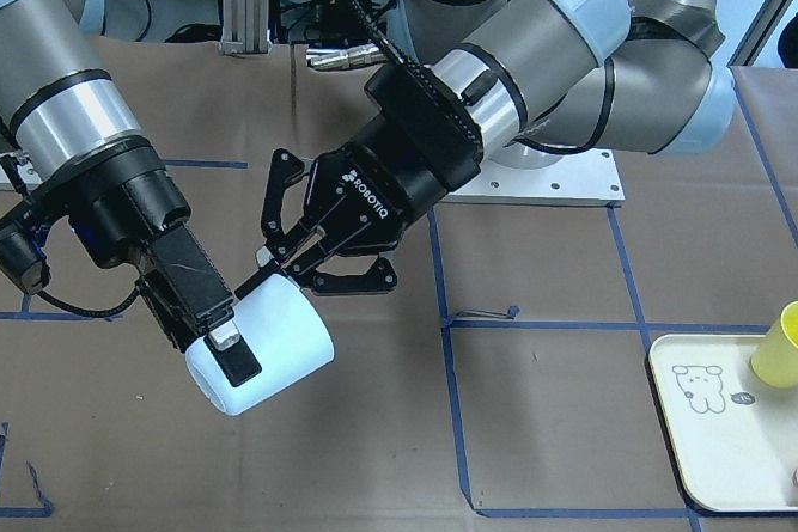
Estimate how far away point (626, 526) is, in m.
0.867
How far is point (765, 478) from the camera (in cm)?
90.1
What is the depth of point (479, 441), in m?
0.909
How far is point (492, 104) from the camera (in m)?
0.562
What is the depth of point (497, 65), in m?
0.559
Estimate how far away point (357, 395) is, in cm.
92.9
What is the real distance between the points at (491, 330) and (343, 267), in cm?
19.3
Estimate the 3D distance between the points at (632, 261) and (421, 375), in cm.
32.7
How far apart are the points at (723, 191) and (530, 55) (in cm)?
67.7
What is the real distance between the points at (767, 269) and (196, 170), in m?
0.736
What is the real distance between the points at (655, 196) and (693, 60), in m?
0.468
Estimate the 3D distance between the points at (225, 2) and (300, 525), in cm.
72.1
